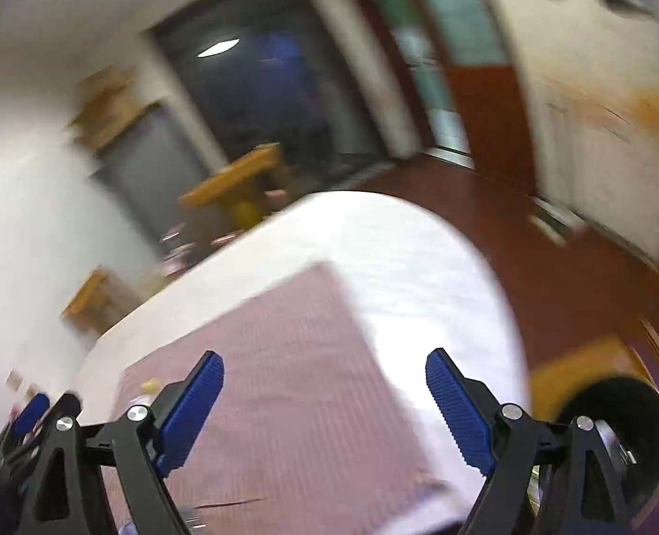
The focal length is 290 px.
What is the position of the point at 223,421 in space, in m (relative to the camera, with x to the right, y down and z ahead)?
(-0.145, 0.211, 0.338)

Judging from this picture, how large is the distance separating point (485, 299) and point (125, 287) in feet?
5.481

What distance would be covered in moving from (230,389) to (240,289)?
0.861ft

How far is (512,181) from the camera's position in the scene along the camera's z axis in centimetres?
164.5

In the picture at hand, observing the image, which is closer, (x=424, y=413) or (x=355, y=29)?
(x=424, y=413)

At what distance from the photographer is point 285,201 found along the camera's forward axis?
1.024 metres

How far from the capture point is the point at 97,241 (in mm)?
1304

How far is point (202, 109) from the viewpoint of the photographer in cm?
216.0

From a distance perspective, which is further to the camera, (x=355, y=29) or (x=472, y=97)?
(x=355, y=29)

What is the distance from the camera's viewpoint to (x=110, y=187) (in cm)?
160.7

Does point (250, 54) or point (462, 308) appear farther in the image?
point (250, 54)

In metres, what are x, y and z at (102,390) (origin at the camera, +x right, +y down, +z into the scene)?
(-0.624, 0.334, 0.554)

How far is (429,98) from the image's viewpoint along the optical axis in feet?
8.032

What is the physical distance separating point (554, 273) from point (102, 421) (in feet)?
5.770

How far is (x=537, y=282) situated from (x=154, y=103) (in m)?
2.397

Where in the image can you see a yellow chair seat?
[572,373]

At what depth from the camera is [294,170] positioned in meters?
2.809

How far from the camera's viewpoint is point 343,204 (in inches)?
27.42
